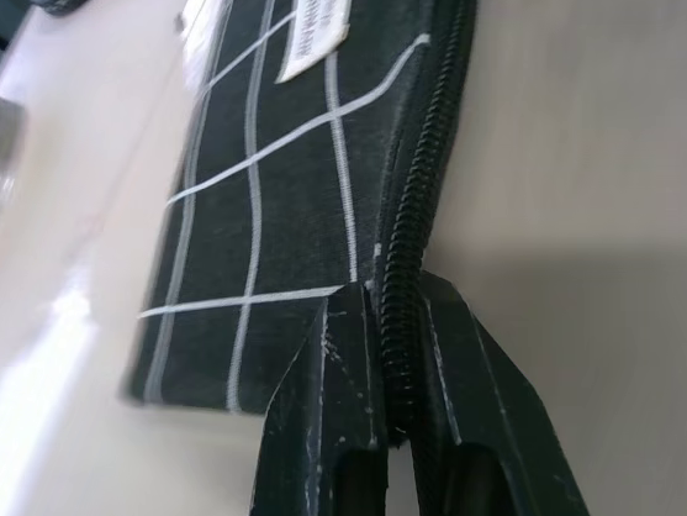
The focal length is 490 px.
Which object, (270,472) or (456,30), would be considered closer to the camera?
(270,472)

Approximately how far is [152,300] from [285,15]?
0.107 m

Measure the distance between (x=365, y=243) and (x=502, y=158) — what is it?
3.6 cm

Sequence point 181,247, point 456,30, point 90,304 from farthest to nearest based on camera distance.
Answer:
point 90,304
point 181,247
point 456,30

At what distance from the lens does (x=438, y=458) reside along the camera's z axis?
0.060 metres

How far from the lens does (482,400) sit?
62 mm

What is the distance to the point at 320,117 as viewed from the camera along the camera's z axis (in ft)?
0.415

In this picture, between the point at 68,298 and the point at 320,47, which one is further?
the point at 68,298

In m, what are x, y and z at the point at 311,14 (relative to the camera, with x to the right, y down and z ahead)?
(-0.009, -0.072, 0.145)

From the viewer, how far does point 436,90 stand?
0.089 meters

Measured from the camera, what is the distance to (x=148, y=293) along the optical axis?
0.589 feet

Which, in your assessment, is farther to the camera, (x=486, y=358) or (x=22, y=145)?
(x=22, y=145)

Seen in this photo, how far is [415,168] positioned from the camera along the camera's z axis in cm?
8.3

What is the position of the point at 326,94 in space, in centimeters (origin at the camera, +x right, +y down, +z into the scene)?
(-0.4, -4.3, 12.7)

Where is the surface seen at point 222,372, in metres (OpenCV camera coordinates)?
(-0.032, 0.030, 0.127)

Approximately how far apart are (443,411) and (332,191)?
0.066 m

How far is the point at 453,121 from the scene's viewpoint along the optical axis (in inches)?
3.47

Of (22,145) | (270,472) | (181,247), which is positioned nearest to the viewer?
(270,472)

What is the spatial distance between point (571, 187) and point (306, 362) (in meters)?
0.066

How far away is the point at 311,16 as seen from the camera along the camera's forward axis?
0.144 meters

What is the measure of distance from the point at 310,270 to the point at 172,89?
188mm

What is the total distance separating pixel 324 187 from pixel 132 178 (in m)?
0.171

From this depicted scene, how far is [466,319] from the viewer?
7.2cm
